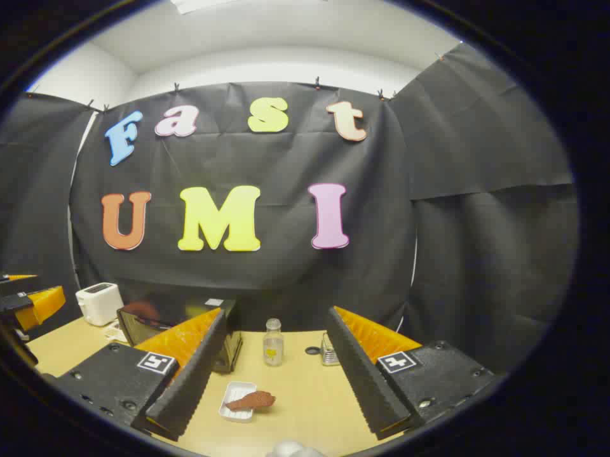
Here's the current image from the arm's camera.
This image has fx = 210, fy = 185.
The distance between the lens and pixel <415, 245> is 88.9 cm.
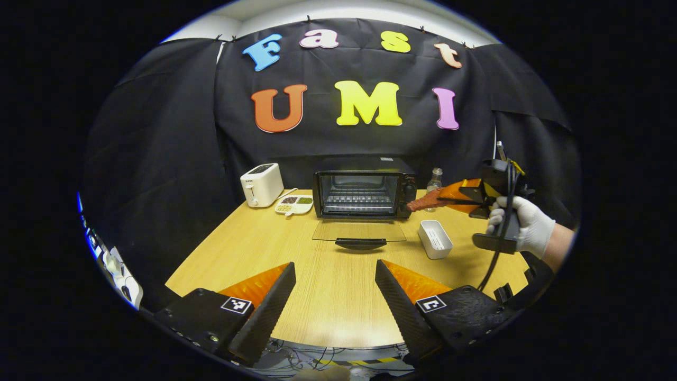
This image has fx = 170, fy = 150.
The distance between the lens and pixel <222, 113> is 63.1 cm.
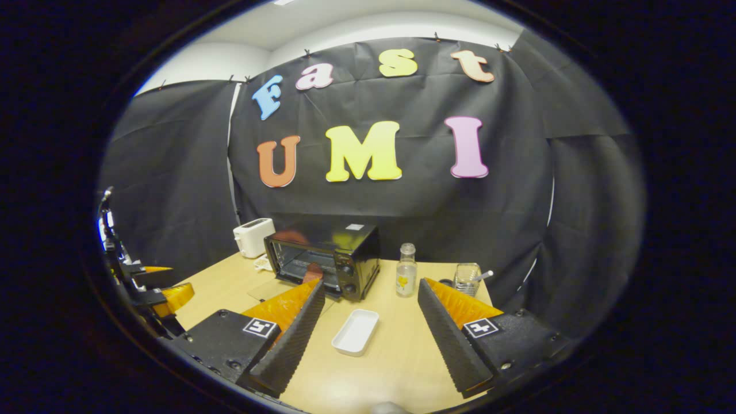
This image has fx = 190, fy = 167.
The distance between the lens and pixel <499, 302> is 72.2 cm.
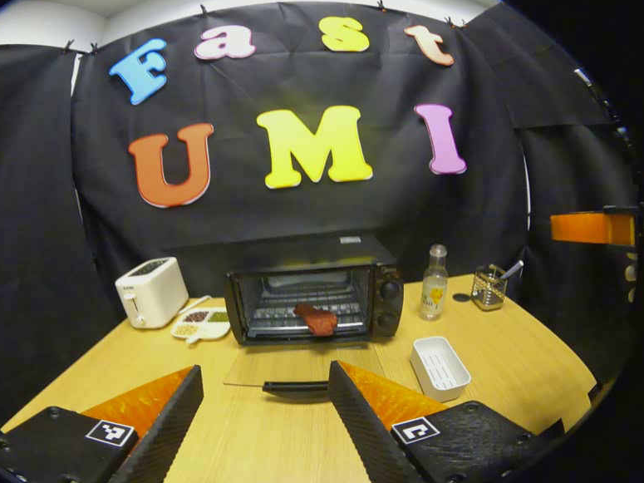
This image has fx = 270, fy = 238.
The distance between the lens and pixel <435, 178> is 82.4 cm.
